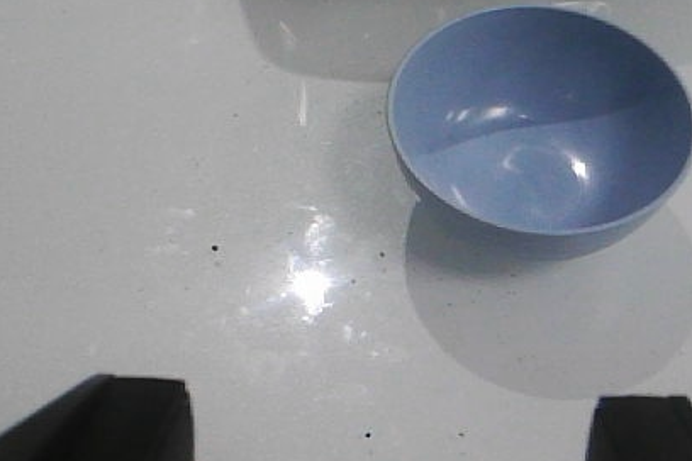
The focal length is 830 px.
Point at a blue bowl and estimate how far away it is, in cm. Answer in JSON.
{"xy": [535, 119], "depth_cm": 42.5}
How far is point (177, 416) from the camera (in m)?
0.103
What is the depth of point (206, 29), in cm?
47.3
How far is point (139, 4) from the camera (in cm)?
48.4
